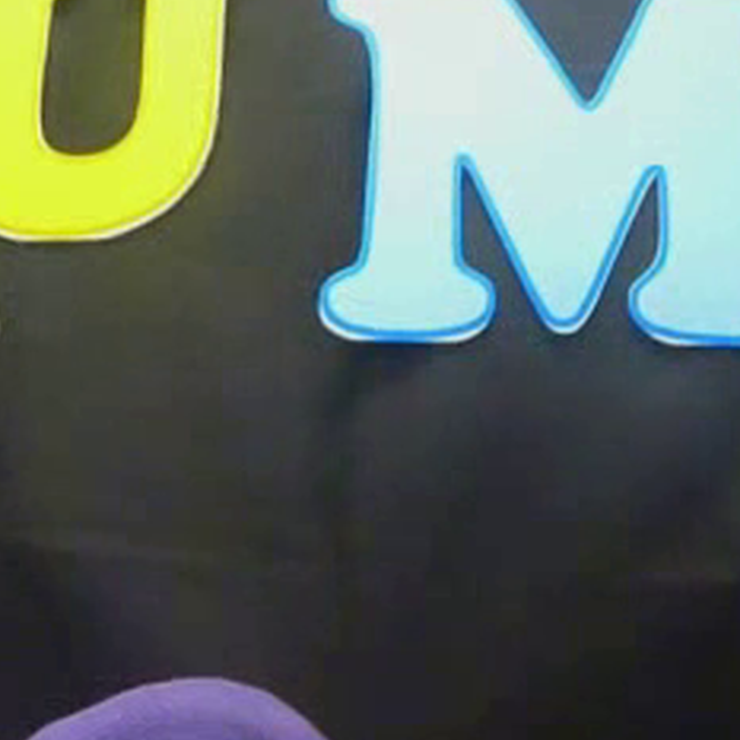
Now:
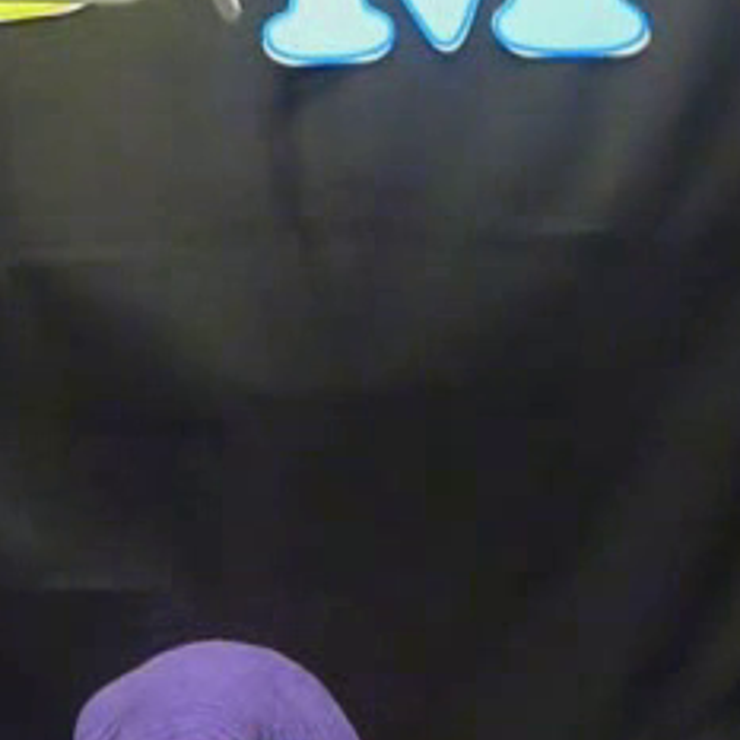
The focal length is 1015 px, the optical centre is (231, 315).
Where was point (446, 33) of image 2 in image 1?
[564, 307]
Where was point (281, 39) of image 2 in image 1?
[344, 305]
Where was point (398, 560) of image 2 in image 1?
out of view
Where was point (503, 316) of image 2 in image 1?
[597, 680]
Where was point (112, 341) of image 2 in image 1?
[96, 650]
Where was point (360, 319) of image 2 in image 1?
[406, 669]
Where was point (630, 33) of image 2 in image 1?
out of view
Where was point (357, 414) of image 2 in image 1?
out of view
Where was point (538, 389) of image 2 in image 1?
out of view
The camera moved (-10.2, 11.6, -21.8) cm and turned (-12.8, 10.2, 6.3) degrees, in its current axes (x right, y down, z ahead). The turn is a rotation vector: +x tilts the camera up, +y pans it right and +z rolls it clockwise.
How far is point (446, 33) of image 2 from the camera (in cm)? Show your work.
Same point in image 1: (564, 307)
Lens distortion: too large to triangulate
Depth by eye ≈ 90.7 cm
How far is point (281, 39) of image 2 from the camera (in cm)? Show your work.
Same point in image 1: (344, 305)
Lens distortion: too large to triangulate
Depth by eye ≈ 93.1 cm
